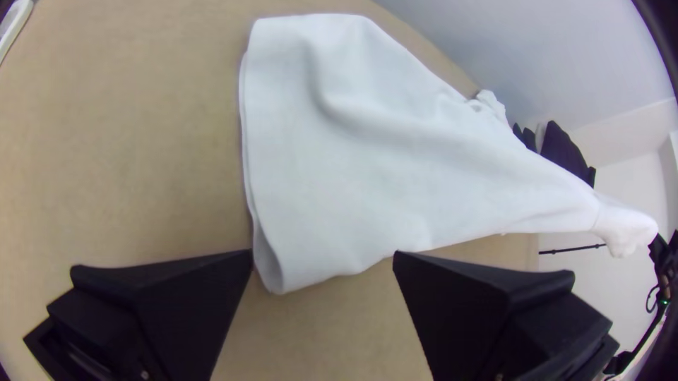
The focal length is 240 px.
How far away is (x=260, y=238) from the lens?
0.138 metres

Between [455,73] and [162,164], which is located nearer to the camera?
[162,164]

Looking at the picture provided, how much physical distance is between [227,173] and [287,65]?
0.086m

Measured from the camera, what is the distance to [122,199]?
10.1 centimetres

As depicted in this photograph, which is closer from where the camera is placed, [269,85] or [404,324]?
[269,85]

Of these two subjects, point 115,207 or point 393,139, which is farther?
point 393,139

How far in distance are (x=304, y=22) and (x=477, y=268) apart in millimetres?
191

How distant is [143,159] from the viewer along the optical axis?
4.32 inches

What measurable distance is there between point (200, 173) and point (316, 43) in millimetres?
118

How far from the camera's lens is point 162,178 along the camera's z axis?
0.377ft

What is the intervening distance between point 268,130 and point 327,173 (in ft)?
0.154

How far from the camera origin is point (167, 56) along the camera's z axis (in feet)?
0.396

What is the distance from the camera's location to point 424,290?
0.257ft

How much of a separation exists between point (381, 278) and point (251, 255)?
0.117m

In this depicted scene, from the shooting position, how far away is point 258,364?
0.123 meters

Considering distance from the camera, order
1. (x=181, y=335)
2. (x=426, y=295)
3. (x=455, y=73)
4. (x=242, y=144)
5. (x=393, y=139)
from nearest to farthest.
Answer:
(x=181, y=335) → (x=426, y=295) → (x=242, y=144) → (x=393, y=139) → (x=455, y=73)

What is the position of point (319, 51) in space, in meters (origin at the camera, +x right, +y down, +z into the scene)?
(-0.002, -0.100, 0.149)

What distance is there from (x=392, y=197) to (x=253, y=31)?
160mm

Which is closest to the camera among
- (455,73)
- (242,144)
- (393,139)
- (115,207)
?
(115,207)

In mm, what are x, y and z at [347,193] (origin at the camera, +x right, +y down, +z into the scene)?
(17, -1, 159)

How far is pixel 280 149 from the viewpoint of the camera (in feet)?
0.482

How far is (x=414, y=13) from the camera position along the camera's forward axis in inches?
14.55

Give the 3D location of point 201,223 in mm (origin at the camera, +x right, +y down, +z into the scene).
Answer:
(-67, 16, 124)
